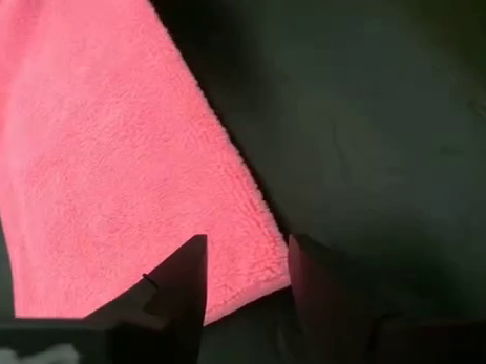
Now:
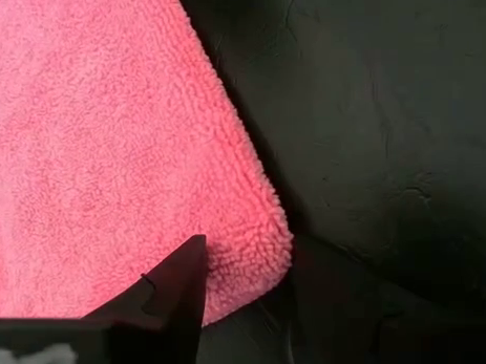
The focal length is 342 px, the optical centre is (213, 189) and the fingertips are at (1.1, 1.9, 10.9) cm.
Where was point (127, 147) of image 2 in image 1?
[147, 180]
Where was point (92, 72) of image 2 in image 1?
[115, 120]
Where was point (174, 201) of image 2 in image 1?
[191, 221]
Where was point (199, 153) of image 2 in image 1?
[213, 184]
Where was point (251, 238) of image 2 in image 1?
[256, 247]
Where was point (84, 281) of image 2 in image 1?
[111, 291]
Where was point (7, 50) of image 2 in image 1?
[38, 101]
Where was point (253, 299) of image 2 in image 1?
[257, 297]
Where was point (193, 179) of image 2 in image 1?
[208, 204]
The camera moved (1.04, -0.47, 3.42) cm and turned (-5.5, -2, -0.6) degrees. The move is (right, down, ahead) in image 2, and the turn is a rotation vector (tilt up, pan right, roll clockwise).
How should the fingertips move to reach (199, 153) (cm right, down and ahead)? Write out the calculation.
Same point in image 1: (213, 184)
Lens distortion: small
With the camera's turn undone = (213, 184) rotated by (5.5, 2, 0.6) degrees = (225, 151)
Parallax in x = 225 - 199 = 26 px
Pixels from centre = 225 - 213 = 12 px
Depth = (focal length * move right - pixels from centre * move ahead) / parallax = (342 * 1.04 - 12 * 3.42) / 26 = (355.68 - 41.04) / 26 = 314.64 / 26 = 12.1 cm
Right of the camera = (x - centre x) * depth / focal length = (199 - 213) * 12.1 / 342 = -0.5 cm
Down from the camera = (y - centre y) * depth / focal length = (153 - 189) * 12.1 / 342 = -1.3 cm
Offset = (right, down, depth) - fingertips = (-0.5, -1.3, 12.1) - (1.1, 1.9, 10.9) = (-1.6, -3.2, 1.2) cm
Is that point where the fingertips would close? no
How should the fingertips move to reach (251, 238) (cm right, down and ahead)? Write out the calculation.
Same point in image 1: (256, 247)
Lens distortion: small
With the camera's turn undone = (256, 247) rotated by (5.5, 2, 0.6) degrees = (267, 214)
Parallax in y = 214 - 238 = -24 px
Pixels from centre = 214 - 189 = 25 px
Depth = (focal length * move down - pixels from centre * move ahead) / parallax = (342 * (-0.47) - 25 * 3.42) / (-24) = (-160.74 - 85.5) / (-24) = -246.24 / (-24) = 10.3 cm
Right of the camera = (x - centre x) * depth / focal length = (251 - 213) * 10.3 / 342 = 1.1 cm
Down from the camera = (y - centre y) * depth / focal length = (238 - 189) * 10.3 / 342 = 1.5 cm
Offset = (right, down, depth) - fingertips = (1.1, 1.5, 10.3) - (1.1, 1.9, 10.9) = (0.0, -0.4, -0.6) cm
Is that point where the fingertips would close? yes
